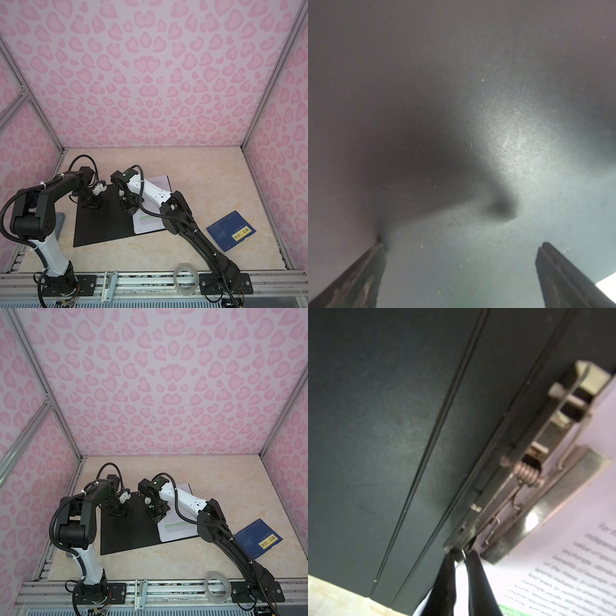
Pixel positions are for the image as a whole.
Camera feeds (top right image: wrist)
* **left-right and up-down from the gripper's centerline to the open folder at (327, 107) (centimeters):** left 4.8 and up 7.4
